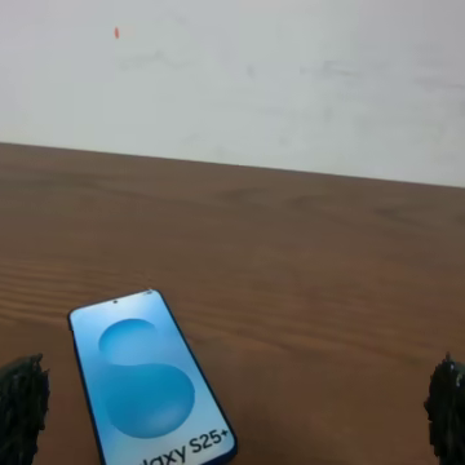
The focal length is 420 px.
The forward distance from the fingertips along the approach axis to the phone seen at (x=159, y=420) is 0.11 meters.
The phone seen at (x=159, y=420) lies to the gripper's left.
